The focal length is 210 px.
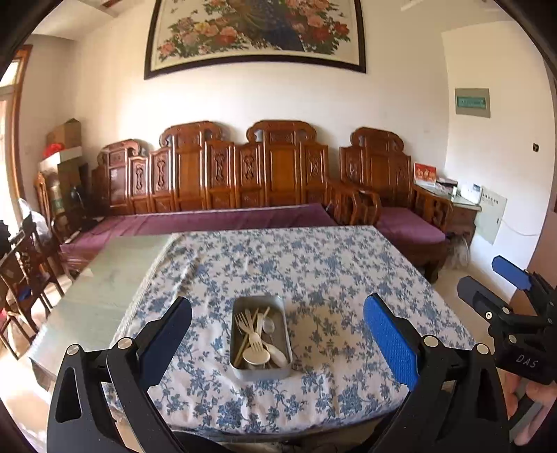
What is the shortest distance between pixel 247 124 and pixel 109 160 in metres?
1.265

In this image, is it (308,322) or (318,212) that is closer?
(308,322)

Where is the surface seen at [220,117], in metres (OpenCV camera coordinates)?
(-0.437, -0.901, 1.402)

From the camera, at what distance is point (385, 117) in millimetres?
1451

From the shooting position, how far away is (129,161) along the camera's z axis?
139.2cm

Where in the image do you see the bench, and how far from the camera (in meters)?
[203, 219], 1.366 meters

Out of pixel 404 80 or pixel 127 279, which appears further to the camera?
pixel 404 80

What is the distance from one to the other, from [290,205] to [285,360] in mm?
1290

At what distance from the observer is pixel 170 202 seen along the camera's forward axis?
4.960 ft

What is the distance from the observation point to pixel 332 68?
1262mm

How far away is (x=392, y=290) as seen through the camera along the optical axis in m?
0.596

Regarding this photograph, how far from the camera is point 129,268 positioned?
2.214ft

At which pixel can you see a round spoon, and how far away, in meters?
(256,356), 0.382 meters

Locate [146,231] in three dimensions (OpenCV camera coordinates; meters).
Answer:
(-0.861, -0.039, 1.214)

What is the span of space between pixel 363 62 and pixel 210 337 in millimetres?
2031

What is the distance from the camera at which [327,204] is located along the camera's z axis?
61.46 inches

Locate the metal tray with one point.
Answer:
(240, 369)

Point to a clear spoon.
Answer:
[268,325]

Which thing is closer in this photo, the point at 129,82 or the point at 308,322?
the point at 308,322

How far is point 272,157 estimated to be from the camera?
4.926 feet

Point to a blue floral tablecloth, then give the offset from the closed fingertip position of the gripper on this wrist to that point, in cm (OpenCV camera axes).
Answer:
[313, 279], offset (11.3, 9.9, 53.3)

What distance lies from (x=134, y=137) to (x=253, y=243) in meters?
1.494
